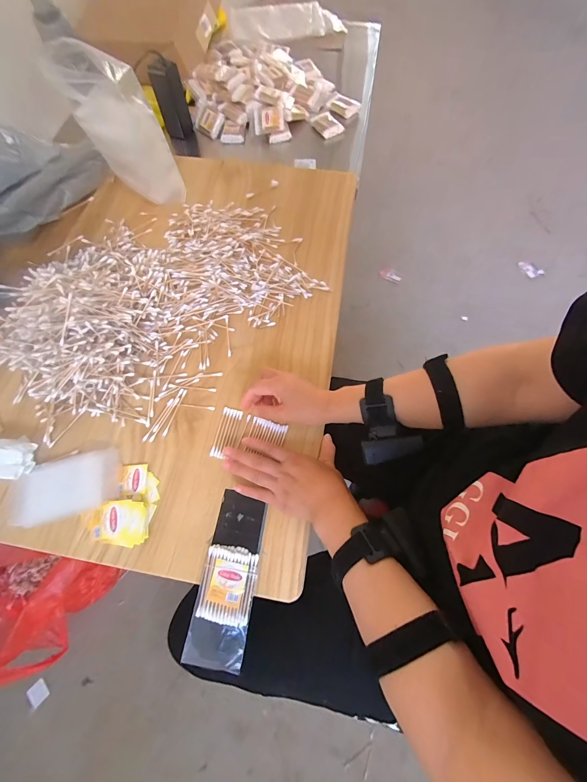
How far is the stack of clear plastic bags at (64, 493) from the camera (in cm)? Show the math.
Endpoints: (8, 503), (120, 473)
Physical size ≈ 15.1 cm
Size in pixels = √((120 - 8)² + (503 - 473)²) = 116 px
Focal length ≈ 310 px
Depth = focal length × physical size / size in pixels = 310 × 15.1 / 116 = 40.4 cm
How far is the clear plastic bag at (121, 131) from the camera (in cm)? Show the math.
Endpoints: (66, 37), (176, 202)
Physical size ≈ 34.2 cm
Size in pixels = √((176 - 66)² + (202 - 37)²) = 198 px
Depth = focal length × physical size / size in pixels = 310 × 34.2 / 198 = 53.5 cm
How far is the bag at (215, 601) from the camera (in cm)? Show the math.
Endpoints: (233, 547), (208, 669)
Physical size ≈ 14.2 cm
Size in pixels = √((233 - 208)² + (669 - 547)²) = 125 px
Depth = focal length × physical size / size in pixels = 310 × 14.2 / 125 = 35.2 cm
